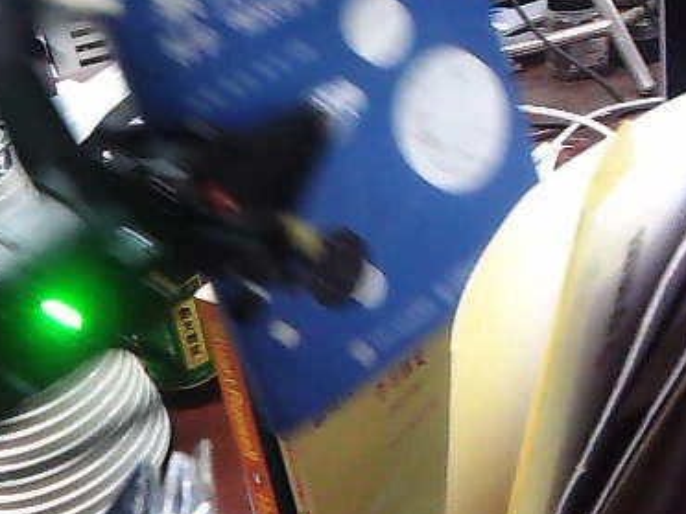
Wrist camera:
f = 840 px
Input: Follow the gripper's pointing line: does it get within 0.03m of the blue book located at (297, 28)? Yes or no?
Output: no
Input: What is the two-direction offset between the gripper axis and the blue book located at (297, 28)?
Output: You'd move 0.027m right and 0.032m down.
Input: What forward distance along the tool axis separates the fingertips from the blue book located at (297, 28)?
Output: The blue book located at (297, 28): 0.207m.
